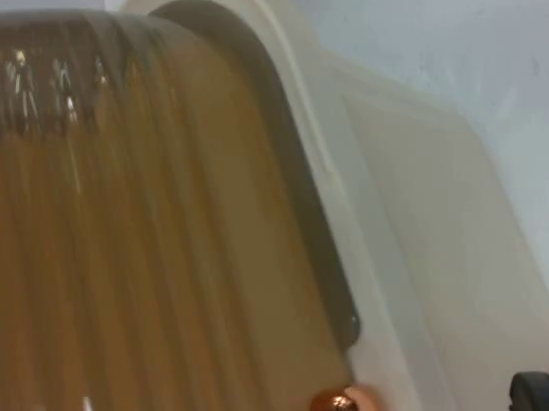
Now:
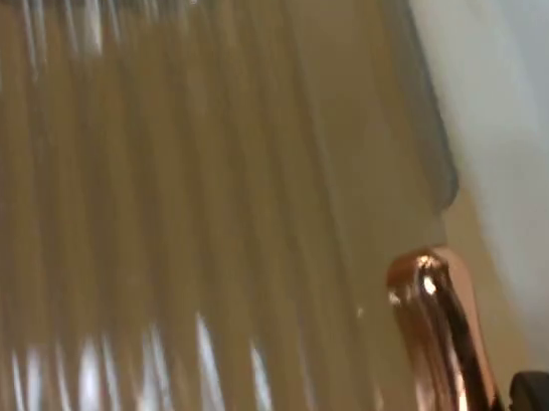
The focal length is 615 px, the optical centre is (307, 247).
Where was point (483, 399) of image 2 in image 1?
on the gripper
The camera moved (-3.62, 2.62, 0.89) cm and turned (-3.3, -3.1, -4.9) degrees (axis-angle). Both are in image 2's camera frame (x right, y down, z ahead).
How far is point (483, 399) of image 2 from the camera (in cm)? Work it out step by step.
Match in image 1: it moves with the camera, so can't triangulate
Depth by eye ~ 12.9 cm
